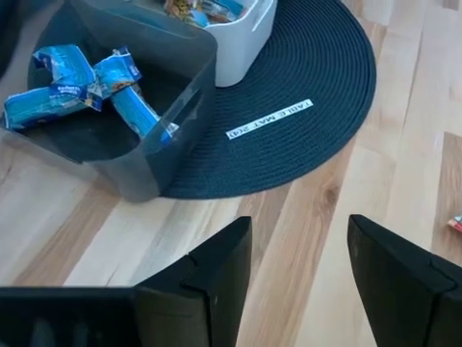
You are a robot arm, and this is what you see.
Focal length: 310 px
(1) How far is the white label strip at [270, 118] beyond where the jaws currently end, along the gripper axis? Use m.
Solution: Approximately 0.221 m.
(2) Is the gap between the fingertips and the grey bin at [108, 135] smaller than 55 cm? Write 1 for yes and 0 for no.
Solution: 1
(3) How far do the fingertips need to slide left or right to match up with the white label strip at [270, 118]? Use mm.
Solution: 14 mm to the left to line up with the white label strip at [270, 118].
